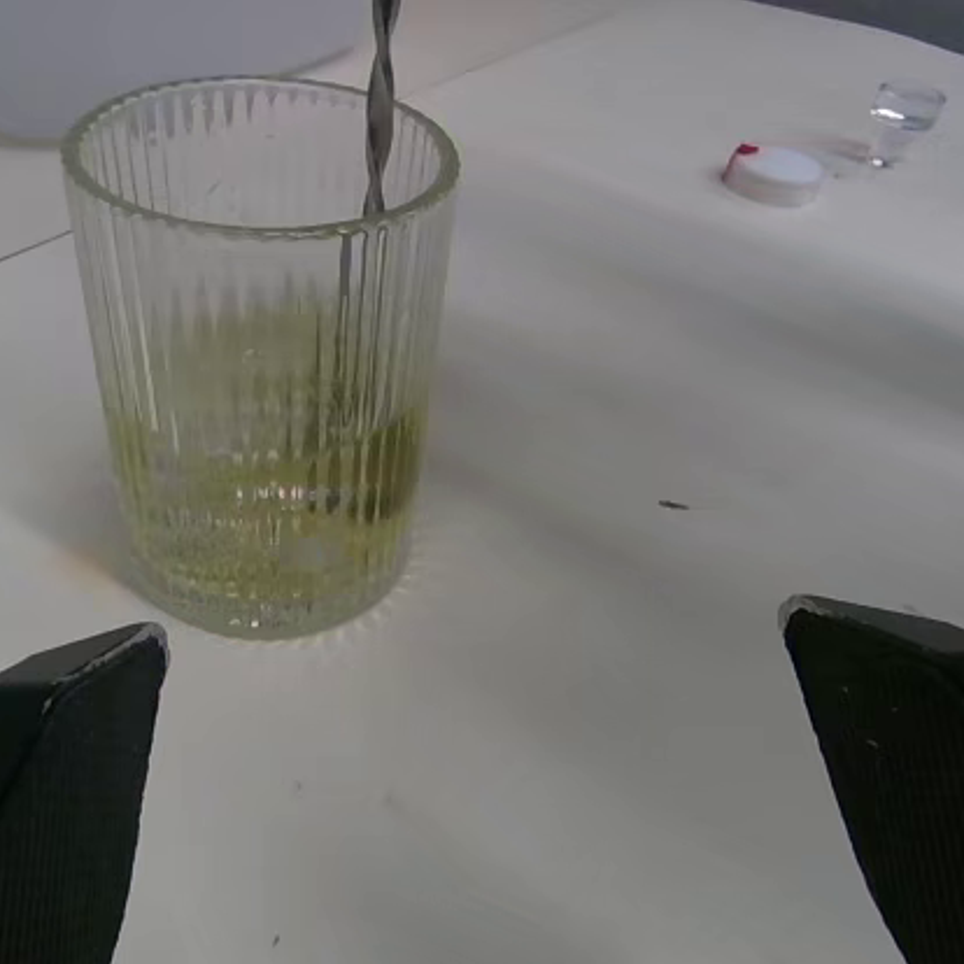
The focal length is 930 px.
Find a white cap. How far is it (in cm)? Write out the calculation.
Pixel: (771, 173)
Opposite edges: (730, 164), (821, 186)
Apparent span = sqrt((821 - 730)^2 + (186 - 164)^2) = 94 px
True span: about 3.8 cm
Depth = focal length * true span / apparent span = 930 * 3.8 / 94 = 37.6 cm
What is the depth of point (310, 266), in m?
0.149
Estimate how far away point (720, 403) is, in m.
0.276
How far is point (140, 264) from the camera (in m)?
0.155
